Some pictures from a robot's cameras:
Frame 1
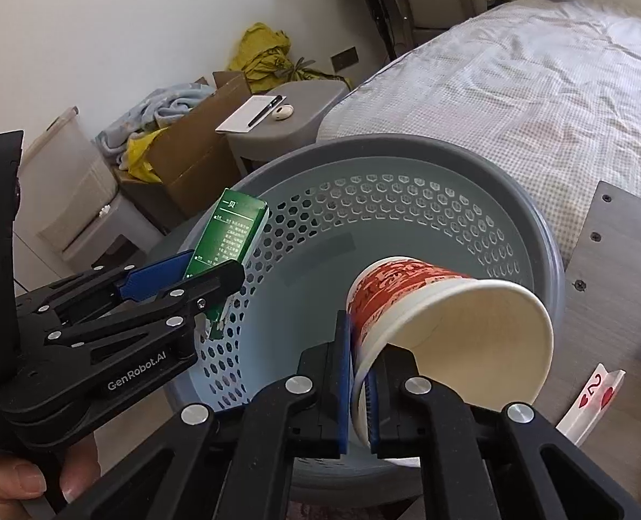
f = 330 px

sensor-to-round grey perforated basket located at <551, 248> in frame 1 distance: 153 millimeters.
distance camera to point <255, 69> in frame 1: 1074 millimeters.
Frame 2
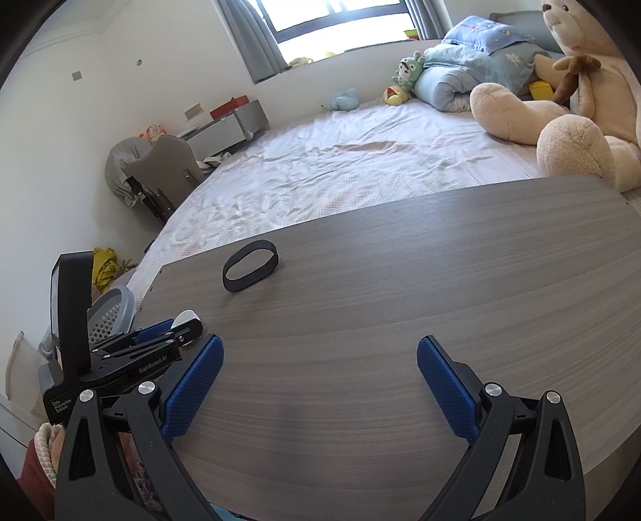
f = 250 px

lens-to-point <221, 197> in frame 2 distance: 825 millimeters.
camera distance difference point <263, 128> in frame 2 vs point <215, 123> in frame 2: 363 millimeters.
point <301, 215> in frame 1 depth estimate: 313 millimeters.
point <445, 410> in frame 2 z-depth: 75 millimeters.
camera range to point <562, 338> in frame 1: 143 millimeters.
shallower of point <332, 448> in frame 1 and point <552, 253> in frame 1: Point <332, 448> in frame 1.
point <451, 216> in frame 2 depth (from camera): 226 millimeters.
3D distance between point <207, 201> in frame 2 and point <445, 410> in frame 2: 975 millimeters.
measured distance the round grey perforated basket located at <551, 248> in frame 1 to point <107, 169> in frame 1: 1041 millimeters.
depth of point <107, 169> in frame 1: 811 millimeters.
